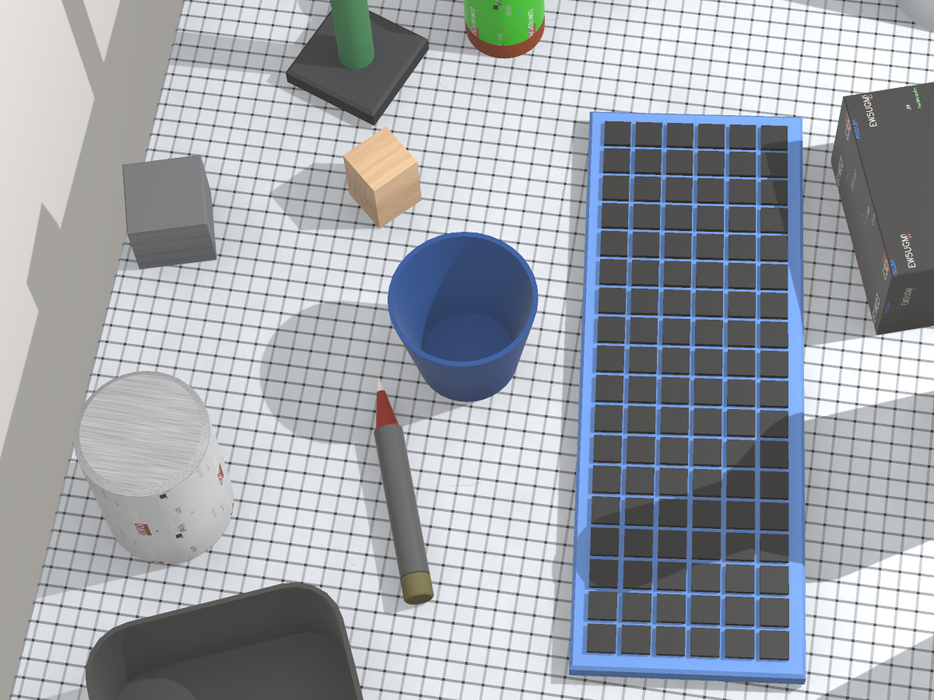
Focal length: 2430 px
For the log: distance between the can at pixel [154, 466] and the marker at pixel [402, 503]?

0.16 m

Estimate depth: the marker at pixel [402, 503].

1.38 m

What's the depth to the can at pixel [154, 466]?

1.30 m

